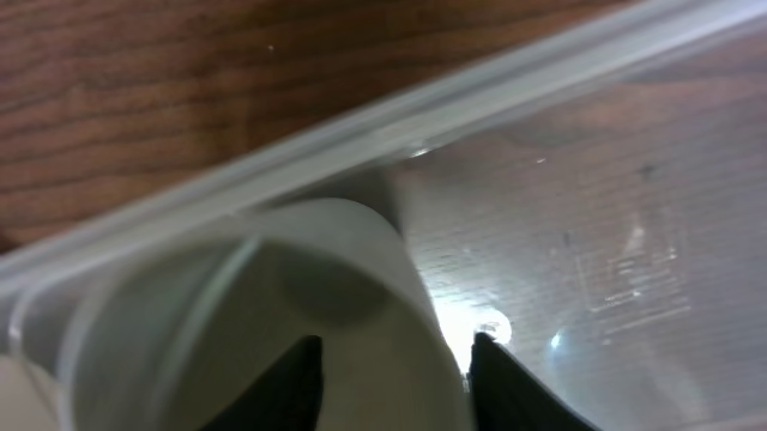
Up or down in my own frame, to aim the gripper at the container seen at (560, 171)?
up
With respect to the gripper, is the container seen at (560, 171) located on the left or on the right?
right
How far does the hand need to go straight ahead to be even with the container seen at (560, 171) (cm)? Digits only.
7.0
